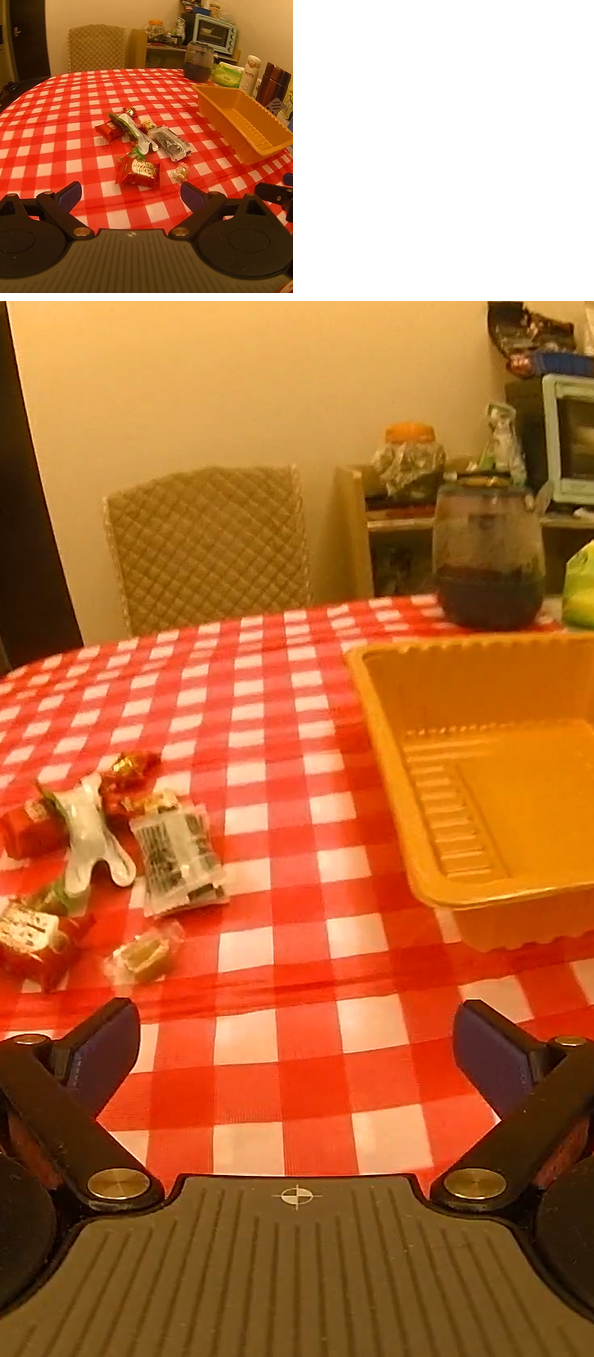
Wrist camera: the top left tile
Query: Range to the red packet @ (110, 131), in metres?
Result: Somewhere near 0.304 m.
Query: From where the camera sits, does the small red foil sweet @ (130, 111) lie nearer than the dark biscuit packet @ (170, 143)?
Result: no
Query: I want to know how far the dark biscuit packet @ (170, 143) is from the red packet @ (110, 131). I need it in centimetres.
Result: Close to 11.2 cm.
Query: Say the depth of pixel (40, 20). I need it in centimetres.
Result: Roughly 175.6 cm from the viewpoint.
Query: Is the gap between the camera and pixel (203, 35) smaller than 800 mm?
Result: no
